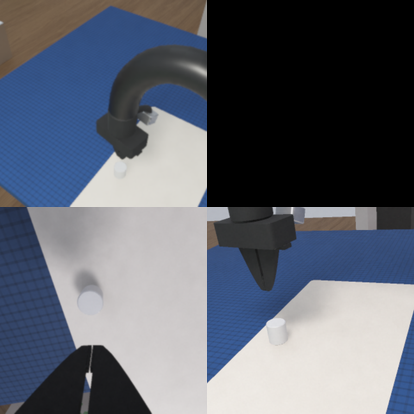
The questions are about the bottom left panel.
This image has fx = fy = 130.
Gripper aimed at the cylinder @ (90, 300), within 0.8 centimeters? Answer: no
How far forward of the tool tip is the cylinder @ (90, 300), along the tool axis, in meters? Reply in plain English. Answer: Depth-wise, along the approach, the cylinder @ (90, 300) lies in front of the fingers by 0.061 meters.
